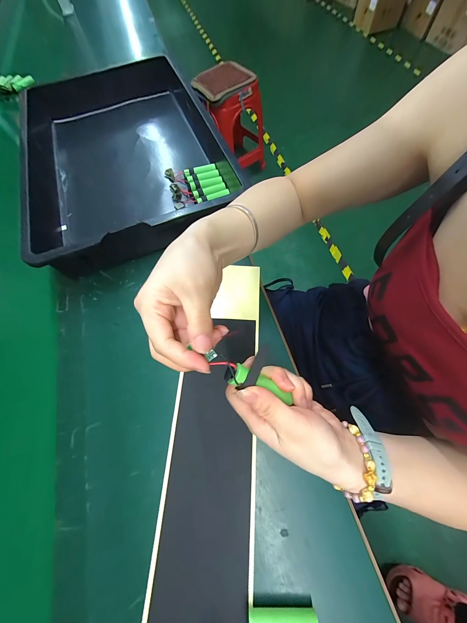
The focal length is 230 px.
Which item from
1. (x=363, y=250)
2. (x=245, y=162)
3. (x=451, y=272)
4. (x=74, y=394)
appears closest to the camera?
(x=451, y=272)

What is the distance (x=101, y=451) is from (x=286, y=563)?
24.6 cm

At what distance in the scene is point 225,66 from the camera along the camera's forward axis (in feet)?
3.57

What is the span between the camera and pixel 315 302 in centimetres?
50.3

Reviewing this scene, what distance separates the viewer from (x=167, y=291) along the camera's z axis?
0.18 meters

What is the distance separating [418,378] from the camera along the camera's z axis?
0.22 meters

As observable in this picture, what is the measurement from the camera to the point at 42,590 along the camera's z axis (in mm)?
571

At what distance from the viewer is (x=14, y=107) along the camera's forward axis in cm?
71.5

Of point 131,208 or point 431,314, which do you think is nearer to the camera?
point 431,314

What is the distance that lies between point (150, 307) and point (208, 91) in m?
1.45

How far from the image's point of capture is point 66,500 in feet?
0.89

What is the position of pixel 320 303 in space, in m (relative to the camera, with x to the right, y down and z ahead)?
(0.189, -0.016, 0.497)

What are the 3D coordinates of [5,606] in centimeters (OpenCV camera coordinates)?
(-51.8, 67.2, 52.2)

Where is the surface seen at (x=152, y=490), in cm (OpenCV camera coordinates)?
(-9.7, 21.5, 27.6)

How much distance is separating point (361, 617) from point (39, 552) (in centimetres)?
82.7

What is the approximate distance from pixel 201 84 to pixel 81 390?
4.816 ft

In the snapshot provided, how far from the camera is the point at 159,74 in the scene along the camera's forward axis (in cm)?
57.9

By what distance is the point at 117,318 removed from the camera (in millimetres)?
367

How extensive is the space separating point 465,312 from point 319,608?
312mm

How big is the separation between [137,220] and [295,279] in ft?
3.02

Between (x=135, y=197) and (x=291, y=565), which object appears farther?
(x=135, y=197)

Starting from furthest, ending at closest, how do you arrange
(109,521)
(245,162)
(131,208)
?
1. (245,162)
2. (131,208)
3. (109,521)

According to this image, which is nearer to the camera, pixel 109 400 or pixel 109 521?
pixel 109 521
